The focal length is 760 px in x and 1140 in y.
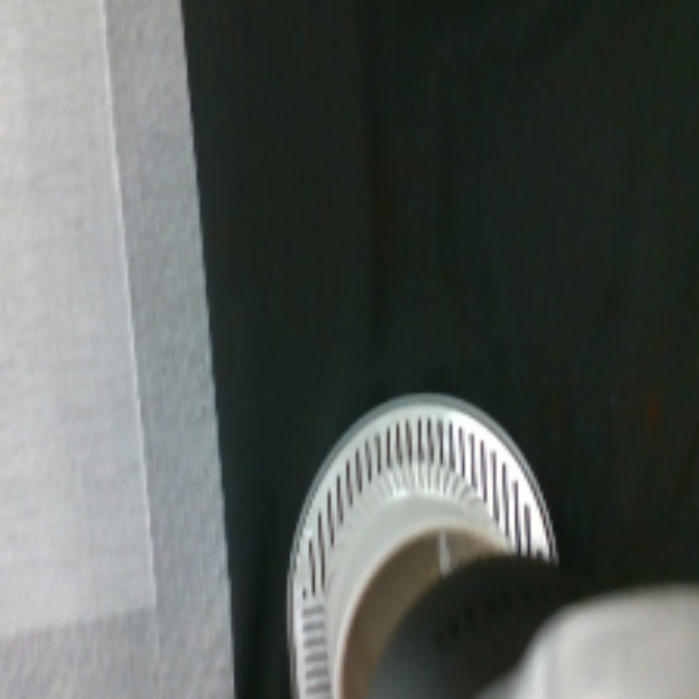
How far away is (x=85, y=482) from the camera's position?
16.97 inches

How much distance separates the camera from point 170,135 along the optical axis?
16.77 inches

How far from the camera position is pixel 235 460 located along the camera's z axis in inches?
17.08

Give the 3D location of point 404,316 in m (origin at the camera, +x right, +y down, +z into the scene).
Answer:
(0.025, -0.013, 0.436)

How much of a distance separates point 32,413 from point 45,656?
9.1 cm

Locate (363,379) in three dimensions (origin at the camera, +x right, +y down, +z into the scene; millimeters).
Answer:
(1, 11, 436)

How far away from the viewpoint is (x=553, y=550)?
1.392 ft

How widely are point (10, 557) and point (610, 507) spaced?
33.9 cm

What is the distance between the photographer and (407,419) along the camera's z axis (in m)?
0.416

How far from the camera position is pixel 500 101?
434mm

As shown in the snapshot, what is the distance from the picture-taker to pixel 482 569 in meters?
0.235

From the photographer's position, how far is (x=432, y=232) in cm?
43.5

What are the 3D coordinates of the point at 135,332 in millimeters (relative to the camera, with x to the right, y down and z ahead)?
(-126, -7, 430)

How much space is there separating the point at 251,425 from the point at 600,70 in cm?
23.9

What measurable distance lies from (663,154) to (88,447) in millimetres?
343

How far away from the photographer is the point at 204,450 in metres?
0.434

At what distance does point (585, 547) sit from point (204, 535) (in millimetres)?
219

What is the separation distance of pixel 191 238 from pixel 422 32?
0.150 metres
